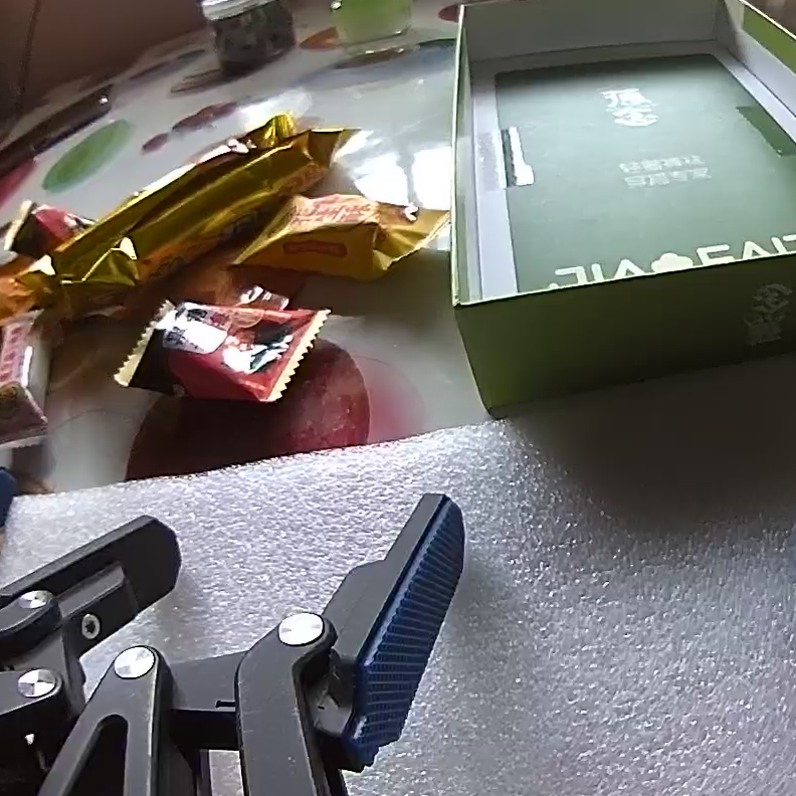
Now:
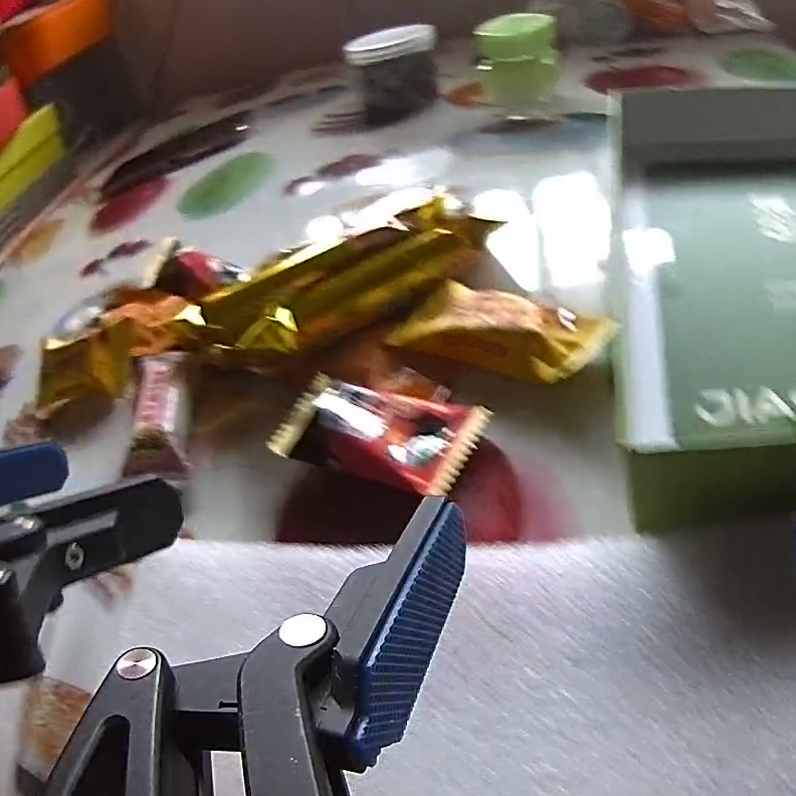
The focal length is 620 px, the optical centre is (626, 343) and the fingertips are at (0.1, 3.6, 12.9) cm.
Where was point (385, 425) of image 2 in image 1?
[223, 335]
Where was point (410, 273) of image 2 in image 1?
[254, 193]
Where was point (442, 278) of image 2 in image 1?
[287, 195]
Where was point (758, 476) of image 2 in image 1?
[603, 328]
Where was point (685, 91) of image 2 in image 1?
out of view
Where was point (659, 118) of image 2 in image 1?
[506, 25]
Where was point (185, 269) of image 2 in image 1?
[40, 228]
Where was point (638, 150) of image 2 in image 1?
[487, 61]
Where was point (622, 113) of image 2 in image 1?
[465, 21]
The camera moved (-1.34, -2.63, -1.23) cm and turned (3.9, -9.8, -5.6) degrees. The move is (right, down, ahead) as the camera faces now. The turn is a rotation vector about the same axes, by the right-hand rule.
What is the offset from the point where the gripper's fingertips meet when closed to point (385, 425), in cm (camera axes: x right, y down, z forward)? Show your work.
Same point in image 1: (223, 335)
Lens distortion: too large to triangulate
Depth ≈ 18.3 cm
Right of the camera ≈ -7.6 cm
Down from the camera ≈ 2.6 cm
From the fingertips = (right, down, depth) - fingertips = (-7.6, 2.6, 18.3) - (0.1, 3.6, 12.9) = (-7.7, -1.0, 5.4) cm
Between the fingers? no
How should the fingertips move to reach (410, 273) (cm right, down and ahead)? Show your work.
Same point in image 1: (254, 193)
Lens distortion: too large to triangulate
Depth ≈ 23.5 cm
Right of the camera ≈ -8.6 cm
Down from the camera ≈ -2.8 cm
From the fingertips = (right, down, depth) - fingertips = (-8.6, -2.8, 23.5) - (0.1, 3.6, 12.9) = (-8.7, -6.4, 10.6) cm
Between the fingers? no
